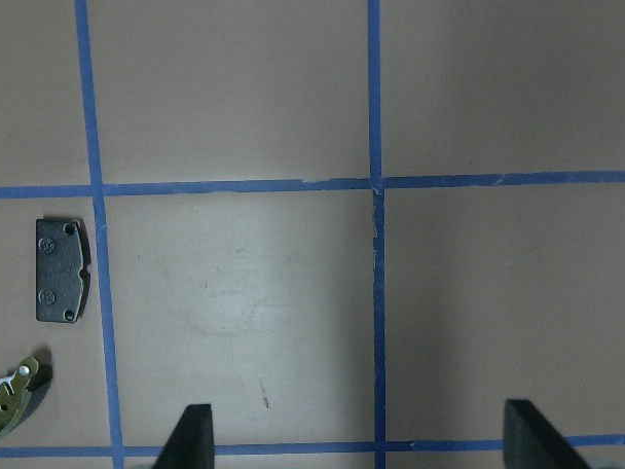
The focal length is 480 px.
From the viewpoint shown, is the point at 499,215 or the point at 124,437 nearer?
the point at 499,215

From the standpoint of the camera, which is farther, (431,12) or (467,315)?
(467,315)

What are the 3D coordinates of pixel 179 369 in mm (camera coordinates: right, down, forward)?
(-120, 122, 431)

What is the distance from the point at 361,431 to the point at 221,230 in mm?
222

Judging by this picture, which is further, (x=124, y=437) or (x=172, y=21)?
(x=124, y=437)

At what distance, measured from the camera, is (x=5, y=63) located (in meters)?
0.40

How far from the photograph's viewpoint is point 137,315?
16.76 inches

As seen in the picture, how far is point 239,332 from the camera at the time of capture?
16.76 inches

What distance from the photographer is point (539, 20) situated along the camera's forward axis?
39.1 cm

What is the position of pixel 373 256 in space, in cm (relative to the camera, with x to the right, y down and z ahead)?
(5.3, 1.9, 41.5)

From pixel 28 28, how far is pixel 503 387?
51.4 centimetres

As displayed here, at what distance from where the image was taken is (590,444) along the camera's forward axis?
430 millimetres

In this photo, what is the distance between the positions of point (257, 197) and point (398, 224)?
0.12 m

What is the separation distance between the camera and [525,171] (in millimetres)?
405

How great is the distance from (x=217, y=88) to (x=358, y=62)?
120 millimetres

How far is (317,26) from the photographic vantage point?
396mm

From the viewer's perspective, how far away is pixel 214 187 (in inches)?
16.22

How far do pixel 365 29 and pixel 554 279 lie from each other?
26.9 cm

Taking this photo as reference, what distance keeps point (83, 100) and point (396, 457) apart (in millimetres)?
419

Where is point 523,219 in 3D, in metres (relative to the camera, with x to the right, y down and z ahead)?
(0.182, -0.013, 0.409)

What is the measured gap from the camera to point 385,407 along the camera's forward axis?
0.43m
